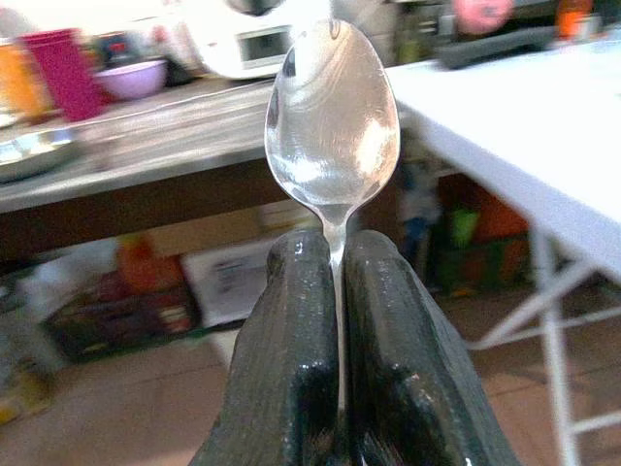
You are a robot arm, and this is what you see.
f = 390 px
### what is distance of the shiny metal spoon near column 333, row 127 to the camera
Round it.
About 12 centimetres.

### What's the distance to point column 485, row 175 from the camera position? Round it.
About 40 centimetres.

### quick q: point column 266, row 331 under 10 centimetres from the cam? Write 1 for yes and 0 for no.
1

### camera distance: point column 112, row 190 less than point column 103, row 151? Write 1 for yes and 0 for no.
1

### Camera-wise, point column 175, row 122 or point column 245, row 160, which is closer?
Point column 245, row 160.

